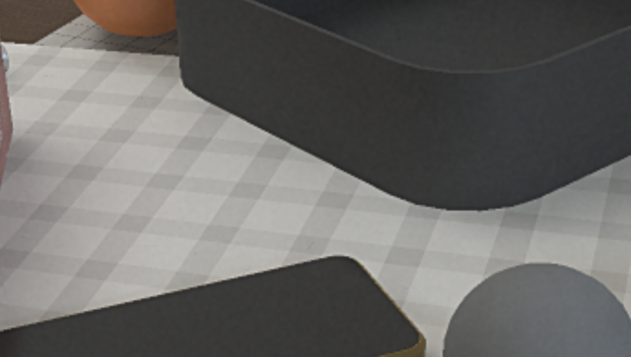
Of the spot at (231, 22) and the bin near (494, 4), the one with the larger depth is the bin near (494, 4).
The camera depth at the spot at (331, 332) is 461 millimetres.
The estimated depth of the phone near (192, 356) from the camera is 450 millimetres.
The spot at (544, 293) sits 392 millimetres from the camera.
Measured from the camera, the spot at (450, 330) is 406 millimetres away.
From where the picture was taken, the spot at (156, 220) is about 548 millimetres away.
Seen from the camera, the spot at (518, 21) lies at a depth of 718 millimetres.
The range from the camera to the spot at (489, 292) is 401 millimetres.
